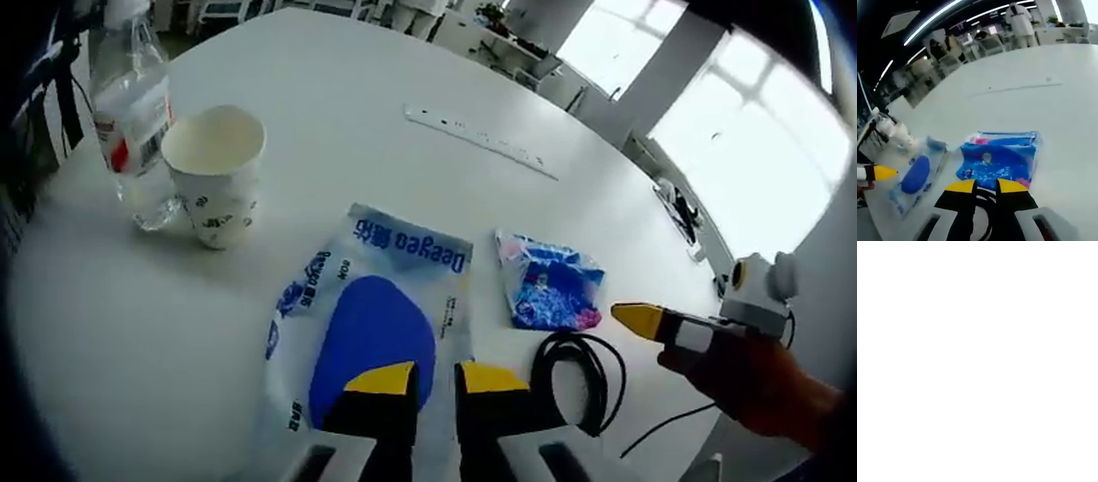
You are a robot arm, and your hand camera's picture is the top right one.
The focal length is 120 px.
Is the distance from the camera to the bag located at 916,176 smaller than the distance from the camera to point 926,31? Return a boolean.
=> true
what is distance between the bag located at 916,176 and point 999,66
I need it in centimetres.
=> 58.4 cm
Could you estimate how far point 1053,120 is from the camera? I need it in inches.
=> 7.9 in
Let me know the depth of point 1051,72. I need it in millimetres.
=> 328 mm
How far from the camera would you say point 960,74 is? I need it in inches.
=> 29.9 in
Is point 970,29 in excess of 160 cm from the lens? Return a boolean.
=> true
